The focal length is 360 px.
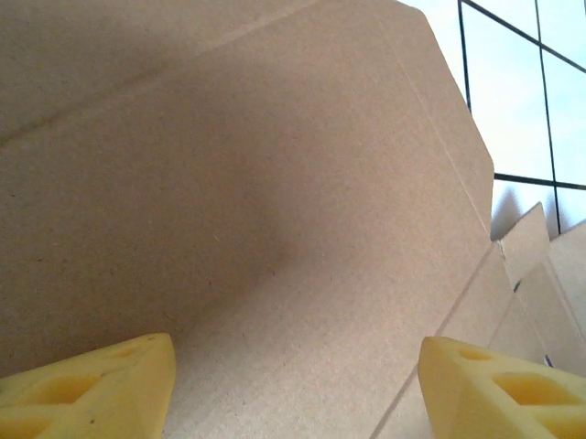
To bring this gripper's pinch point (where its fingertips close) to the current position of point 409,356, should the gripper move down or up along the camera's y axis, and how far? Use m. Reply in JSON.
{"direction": "down", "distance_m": 0.022}

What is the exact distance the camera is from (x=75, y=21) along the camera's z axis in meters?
0.09

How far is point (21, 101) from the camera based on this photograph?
8.5 cm

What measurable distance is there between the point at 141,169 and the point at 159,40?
0.04m

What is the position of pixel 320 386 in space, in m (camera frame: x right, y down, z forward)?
(0.010, 0.057, 0.125)

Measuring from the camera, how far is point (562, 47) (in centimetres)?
27.6

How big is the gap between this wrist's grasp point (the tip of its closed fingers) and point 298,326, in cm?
2.8

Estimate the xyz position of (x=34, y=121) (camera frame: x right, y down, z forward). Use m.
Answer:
(-0.062, -0.024, 0.086)

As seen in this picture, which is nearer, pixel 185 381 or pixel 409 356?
pixel 185 381

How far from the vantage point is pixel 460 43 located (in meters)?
0.20

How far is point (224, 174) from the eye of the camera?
0.367ft

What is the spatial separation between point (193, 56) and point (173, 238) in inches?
2.21

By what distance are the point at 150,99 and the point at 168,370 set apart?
74 mm

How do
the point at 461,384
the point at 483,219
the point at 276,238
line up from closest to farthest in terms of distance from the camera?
1. the point at 461,384
2. the point at 276,238
3. the point at 483,219

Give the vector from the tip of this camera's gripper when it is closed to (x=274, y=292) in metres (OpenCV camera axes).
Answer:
(-0.007, -0.011, 0.024)

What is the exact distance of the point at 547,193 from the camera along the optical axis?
0.24m

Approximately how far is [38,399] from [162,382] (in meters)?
0.03

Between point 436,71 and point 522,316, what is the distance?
0.15 m

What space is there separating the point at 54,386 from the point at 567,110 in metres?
0.34

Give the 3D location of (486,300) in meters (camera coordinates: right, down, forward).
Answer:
(0.101, 0.041, 0.186)

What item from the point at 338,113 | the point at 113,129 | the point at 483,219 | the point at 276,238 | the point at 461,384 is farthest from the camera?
the point at 483,219

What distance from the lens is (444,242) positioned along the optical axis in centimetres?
17.0

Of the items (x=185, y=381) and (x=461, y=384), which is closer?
(x=461, y=384)

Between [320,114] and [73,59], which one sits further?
[320,114]

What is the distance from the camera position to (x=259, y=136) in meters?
0.12

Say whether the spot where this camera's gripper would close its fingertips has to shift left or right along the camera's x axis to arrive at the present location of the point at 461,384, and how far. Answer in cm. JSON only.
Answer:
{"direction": "right", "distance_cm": 3.3}

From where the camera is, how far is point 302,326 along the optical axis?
0.12 metres
